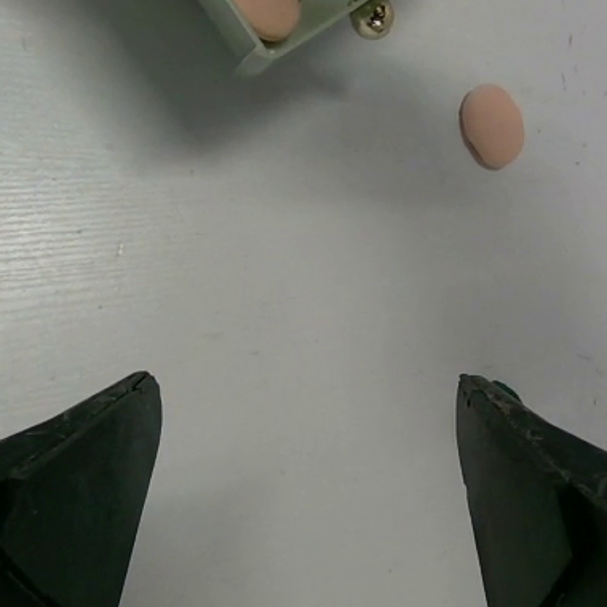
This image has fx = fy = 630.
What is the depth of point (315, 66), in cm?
36.6
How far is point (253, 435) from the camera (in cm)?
31.7
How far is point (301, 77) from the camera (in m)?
0.359
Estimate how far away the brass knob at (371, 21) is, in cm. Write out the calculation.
Physical span ≈ 2.2 cm
Edges: (356, 32), (392, 7)
Apparent span = sqrt((392 - 356)^2 + (32 - 7)^2) = 44 px
Distance = focal length * physical span / apparent span = 630 * 2.2 / 44 = 31.5 cm
